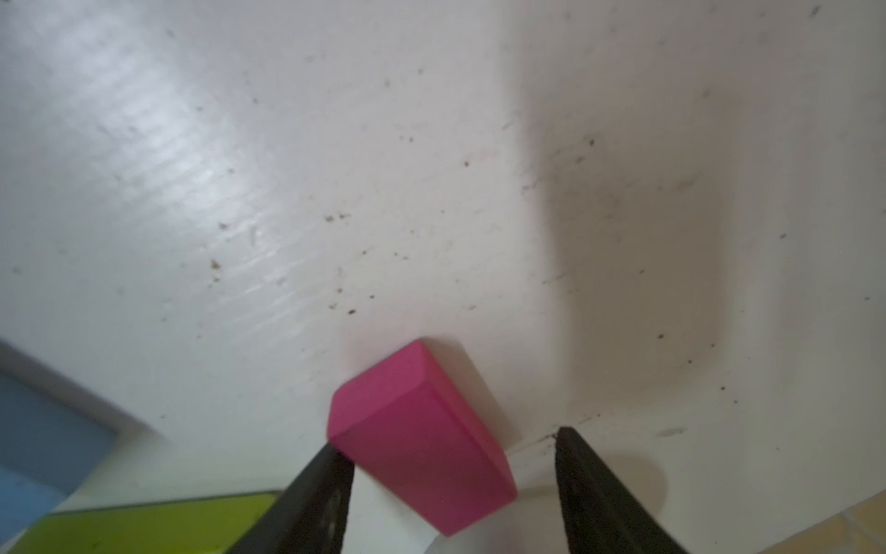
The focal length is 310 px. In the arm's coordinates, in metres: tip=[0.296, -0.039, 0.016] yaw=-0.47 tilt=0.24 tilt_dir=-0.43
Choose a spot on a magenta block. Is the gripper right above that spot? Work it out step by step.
Magenta block: pixel (404, 425)
Spot straight below the gripper: (451, 449)
Offset right in the image ≈ -0.014 m
Offset up in the image ≈ 0.020 m
Image right, in the arm's axes = (cos(yaw), sin(yaw)) = (cos(-0.47), sin(-0.47)) = (0.892, -0.453)
Image up, in the arm's axes = (-sin(yaw), cos(yaw)) = (0.453, 0.892)
Move = offset right · image right + offset up · image up = -0.014 · (0.892, -0.453) + 0.020 · (0.453, 0.892) = (-0.003, 0.024) m
New position = tip + move = (0.296, -0.039) + (-0.003, 0.024) = (0.293, -0.015) m
Length of the move = √((-0.003)² + 0.024²) = 0.024 m
Lined up (within 0.02 m)? 0.024 ≥ 0.02, so no
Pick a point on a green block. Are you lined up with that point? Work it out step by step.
Green block: pixel (192, 526)
Spot straight below the gripper: (451, 449)
Offset right in the image ≈ -0.076 m
Offset up in the image ≈ -0.013 m
Image right, in the arm's axes = (cos(yaw), sin(yaw)) = (cos(-0.47), sin(-0.47)) = (0.892, -0.453)
Image up, in the arm's axes = (-sin(yaw), cos(yaw)) = (0.453, 0.892)
Move = offset right · image right + offset up · image up = -0.076 · (0.892, -0.453) + (-0.013) · (0.453, 0.892) = (-0.074, 0.023) m
New position = tip + move = (0.296, -0.039) + (-0.074, 0.023) = (0.222, -0.016) m
Length of the move = √((-0.074)² + 0.023²) = 0.077 m
Lined up (within 0.02 m)? 0.077 ≥ 0.02, so no
